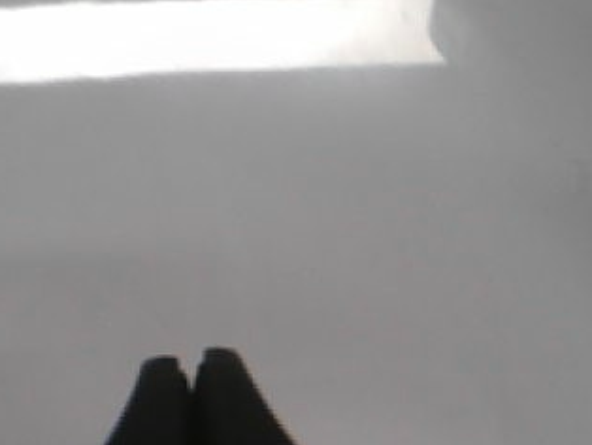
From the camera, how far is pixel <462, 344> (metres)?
approximately 0.196 metres
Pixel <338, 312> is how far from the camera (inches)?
approximately 7.7 inches
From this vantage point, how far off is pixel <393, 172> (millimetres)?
approximately 205 millimetres
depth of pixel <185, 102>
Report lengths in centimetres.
approximately 20.4 centimetres
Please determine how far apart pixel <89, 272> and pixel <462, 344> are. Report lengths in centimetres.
approximately 7.8 centimetres
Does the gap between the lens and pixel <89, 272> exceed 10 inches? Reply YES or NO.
NO
